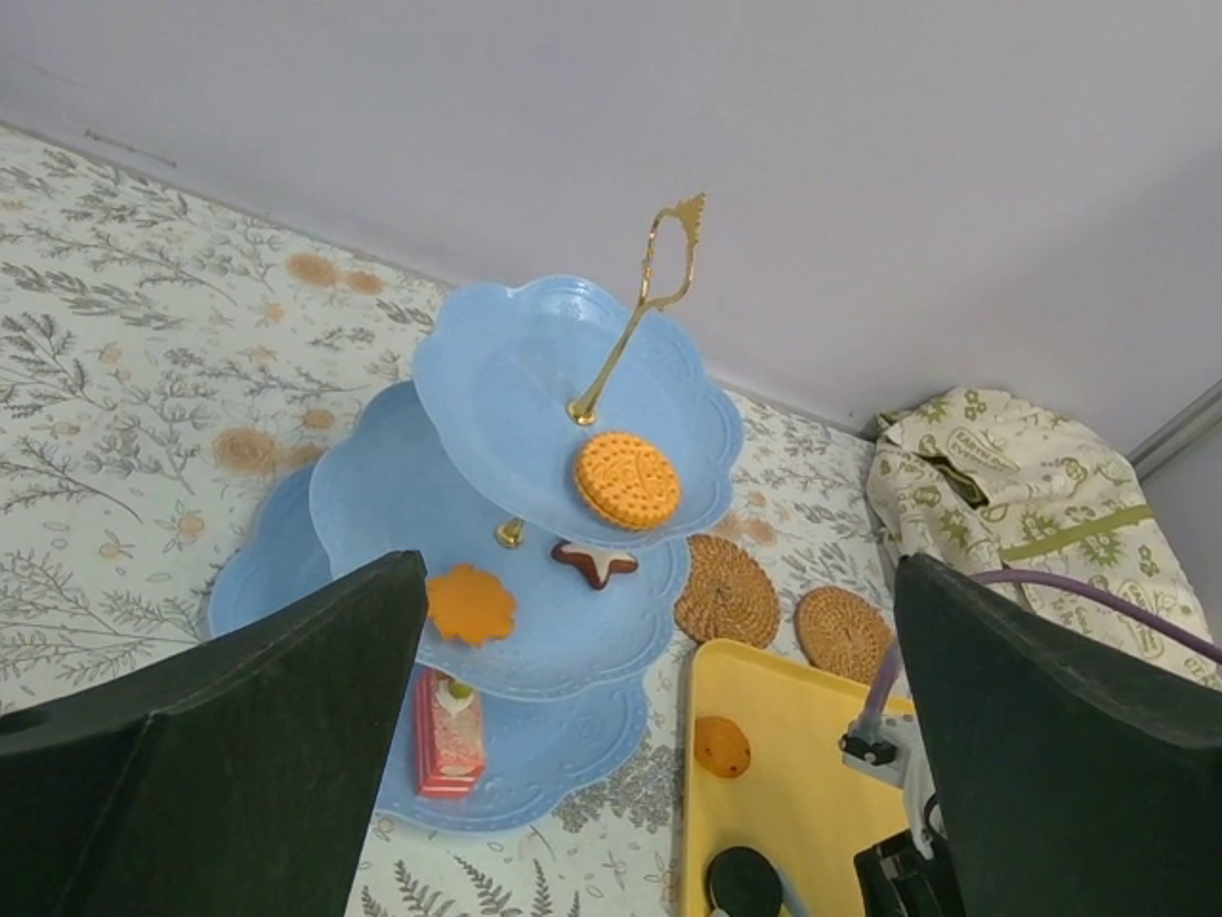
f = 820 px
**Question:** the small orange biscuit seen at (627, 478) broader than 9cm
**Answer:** No

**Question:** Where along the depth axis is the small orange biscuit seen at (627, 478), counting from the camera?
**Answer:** 35cm

